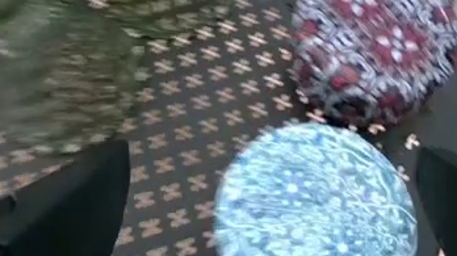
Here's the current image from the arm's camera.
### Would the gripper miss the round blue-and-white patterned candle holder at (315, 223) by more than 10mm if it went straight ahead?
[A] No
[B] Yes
B

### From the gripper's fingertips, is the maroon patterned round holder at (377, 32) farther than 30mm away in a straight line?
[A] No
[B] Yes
B

